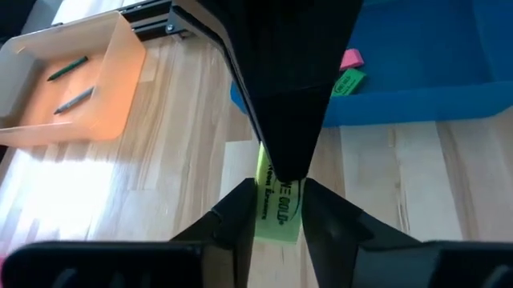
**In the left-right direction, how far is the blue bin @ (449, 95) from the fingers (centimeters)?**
14 right

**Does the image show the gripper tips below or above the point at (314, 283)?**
above

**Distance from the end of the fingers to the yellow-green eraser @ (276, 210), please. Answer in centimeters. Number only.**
1

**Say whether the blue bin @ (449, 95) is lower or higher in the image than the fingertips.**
higher

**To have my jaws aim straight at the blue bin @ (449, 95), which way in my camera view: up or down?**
up

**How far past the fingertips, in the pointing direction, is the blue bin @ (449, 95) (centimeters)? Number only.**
11

